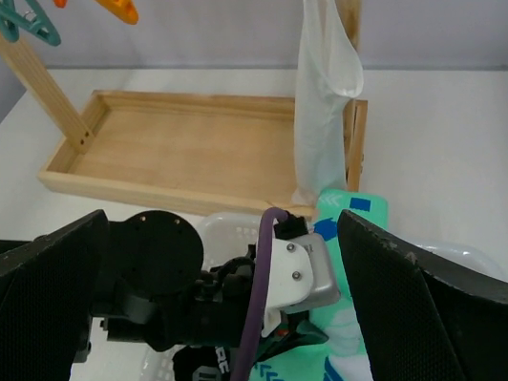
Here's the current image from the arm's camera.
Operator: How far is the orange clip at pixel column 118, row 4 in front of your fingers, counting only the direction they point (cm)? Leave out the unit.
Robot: 22.6
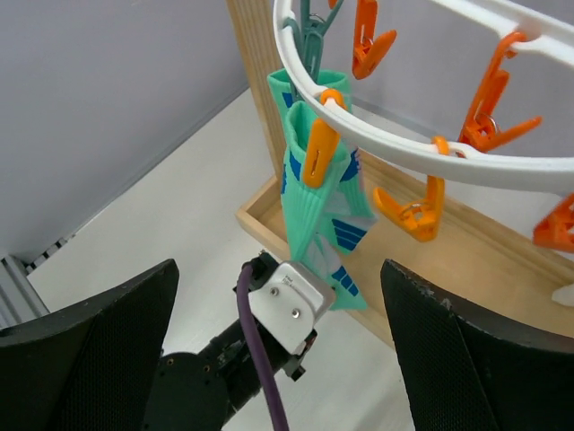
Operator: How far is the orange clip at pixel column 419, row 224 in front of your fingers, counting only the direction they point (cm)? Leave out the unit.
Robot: 3.2
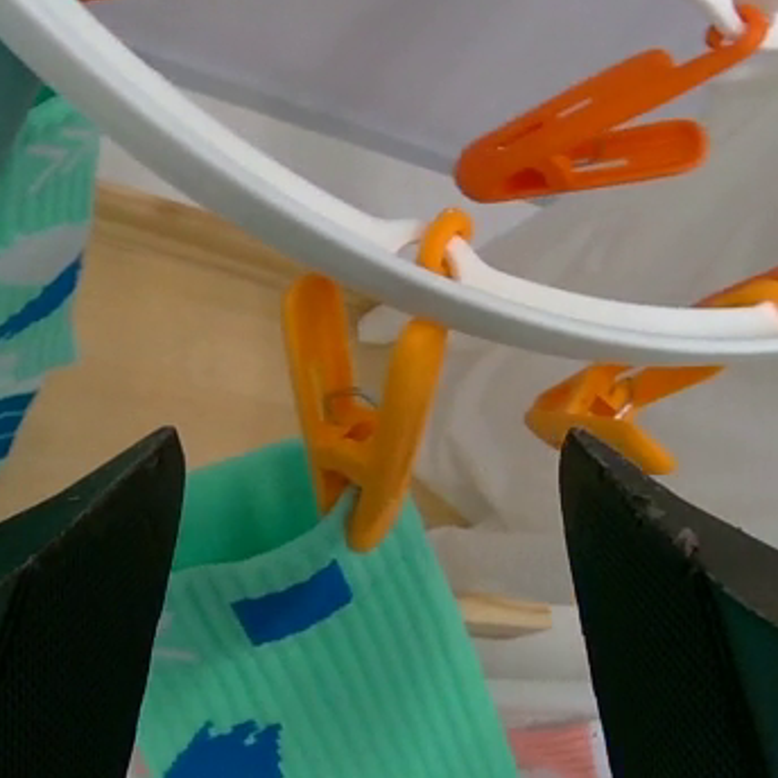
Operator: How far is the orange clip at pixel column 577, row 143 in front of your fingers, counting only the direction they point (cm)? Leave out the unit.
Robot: 6.2
